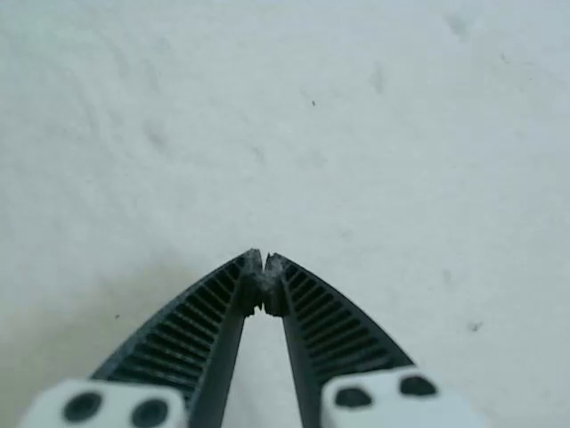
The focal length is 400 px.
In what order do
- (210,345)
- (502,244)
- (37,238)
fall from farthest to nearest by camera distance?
(502,244) > (37,238) > (210,345)

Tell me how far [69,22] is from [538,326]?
1.045 ft

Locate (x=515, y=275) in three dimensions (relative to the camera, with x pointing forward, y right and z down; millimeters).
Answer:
(242, 140, 40)

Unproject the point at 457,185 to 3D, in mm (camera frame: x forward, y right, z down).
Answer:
(247, 108, -14)

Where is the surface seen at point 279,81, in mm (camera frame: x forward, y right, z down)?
(240, 0, -75)

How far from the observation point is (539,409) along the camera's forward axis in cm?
22.6

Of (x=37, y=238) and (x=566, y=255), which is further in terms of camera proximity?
(x=566, y=255)

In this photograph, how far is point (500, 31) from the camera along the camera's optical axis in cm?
28.1

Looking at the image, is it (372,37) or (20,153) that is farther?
(372,37)

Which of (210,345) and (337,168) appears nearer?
(210,345)

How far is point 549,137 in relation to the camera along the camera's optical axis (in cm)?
26.8

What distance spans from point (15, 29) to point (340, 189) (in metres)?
0.198

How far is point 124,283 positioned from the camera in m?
0.199

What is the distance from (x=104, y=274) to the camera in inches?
7.80

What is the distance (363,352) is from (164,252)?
0.139 metres

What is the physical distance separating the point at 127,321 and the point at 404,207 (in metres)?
0.162

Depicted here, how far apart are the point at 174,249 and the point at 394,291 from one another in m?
0.121

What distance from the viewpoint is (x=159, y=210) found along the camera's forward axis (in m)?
0.210

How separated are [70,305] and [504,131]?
0.889 feet

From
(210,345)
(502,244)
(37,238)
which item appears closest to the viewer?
(210,345)

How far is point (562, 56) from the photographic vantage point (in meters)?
0.287

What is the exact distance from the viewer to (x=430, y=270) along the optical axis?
23.1cm

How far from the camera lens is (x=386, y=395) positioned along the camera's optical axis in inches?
3.01
